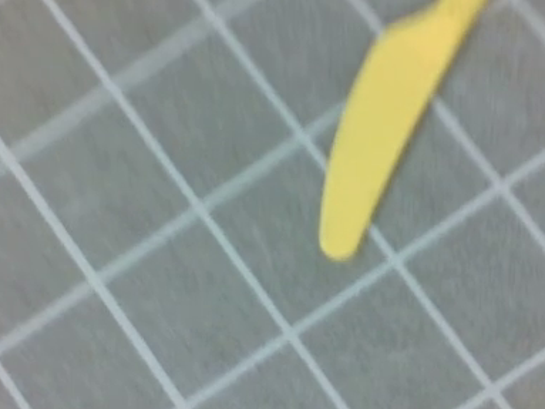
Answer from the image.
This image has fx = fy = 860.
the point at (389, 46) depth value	26.9cm
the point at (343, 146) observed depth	26.5cm
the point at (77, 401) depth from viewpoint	25.5cm
